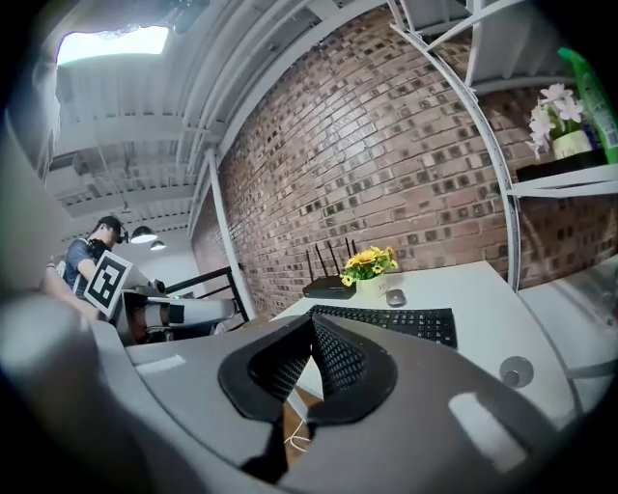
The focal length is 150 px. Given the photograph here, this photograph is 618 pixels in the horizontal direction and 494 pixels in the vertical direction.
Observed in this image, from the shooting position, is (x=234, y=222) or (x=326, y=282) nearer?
(x=326, y=282)

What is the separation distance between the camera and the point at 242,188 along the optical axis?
1386 millimetres

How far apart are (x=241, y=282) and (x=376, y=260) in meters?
1.55

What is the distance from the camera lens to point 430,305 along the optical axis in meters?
0.33

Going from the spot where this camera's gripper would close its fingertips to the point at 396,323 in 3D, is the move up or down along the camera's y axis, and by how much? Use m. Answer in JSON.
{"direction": "down", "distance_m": 0.137}

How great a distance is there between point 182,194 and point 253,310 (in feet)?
10.00

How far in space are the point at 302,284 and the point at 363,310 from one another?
731 millimetres

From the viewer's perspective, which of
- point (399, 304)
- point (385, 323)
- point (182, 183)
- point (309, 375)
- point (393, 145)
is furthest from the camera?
point (182, 183)

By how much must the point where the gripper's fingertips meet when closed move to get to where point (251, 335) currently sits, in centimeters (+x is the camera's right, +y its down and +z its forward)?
(-2.4, -0.5, -4.0)

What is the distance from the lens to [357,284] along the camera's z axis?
21.12 inches

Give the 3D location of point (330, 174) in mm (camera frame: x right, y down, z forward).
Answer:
(114, -387, 750)

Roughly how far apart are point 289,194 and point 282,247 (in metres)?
0.42

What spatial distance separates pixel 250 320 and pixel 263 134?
191.8 cm

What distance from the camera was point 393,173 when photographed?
55.1 cm

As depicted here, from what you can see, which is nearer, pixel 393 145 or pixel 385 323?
pixel 385 323

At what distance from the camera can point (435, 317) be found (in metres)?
0.25

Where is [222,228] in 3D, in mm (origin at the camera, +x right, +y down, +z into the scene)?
(-1017, -189, 1538)

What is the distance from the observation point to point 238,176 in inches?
55.78

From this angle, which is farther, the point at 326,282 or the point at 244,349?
the point at 326,282

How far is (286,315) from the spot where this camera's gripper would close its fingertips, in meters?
0.53

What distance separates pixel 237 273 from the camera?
5.129ft

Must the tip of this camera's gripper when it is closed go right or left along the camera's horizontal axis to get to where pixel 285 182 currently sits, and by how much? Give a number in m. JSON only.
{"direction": "left", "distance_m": 0.169}

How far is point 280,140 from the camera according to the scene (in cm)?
92.5

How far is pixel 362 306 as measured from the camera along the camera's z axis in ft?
1.55

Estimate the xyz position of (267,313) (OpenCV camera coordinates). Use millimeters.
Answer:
(-502, 822, 1605)

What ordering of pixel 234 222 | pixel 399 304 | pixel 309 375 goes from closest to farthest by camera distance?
pixel 309 375, pixel 399 304, pixel 234 222

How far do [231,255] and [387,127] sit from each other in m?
1.76
